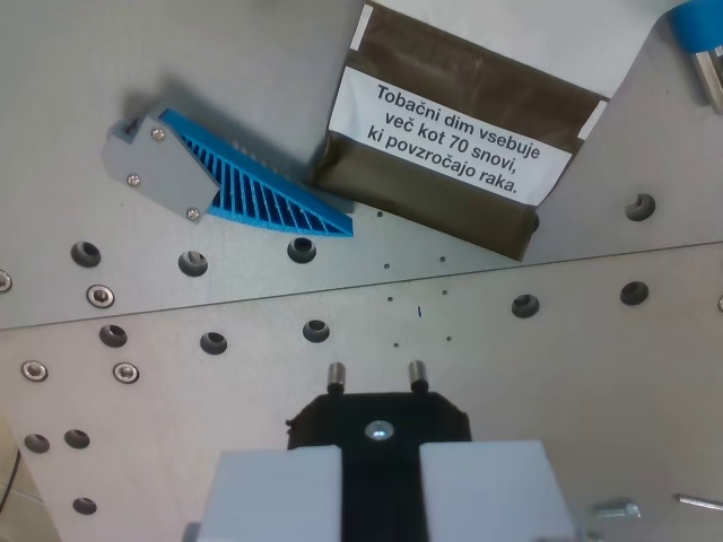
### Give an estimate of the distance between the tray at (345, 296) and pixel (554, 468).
I can't find the tray in this picture.

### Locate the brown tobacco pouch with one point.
(452, 186)

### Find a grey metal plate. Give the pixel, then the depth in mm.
(588, 373), 487 millimeters

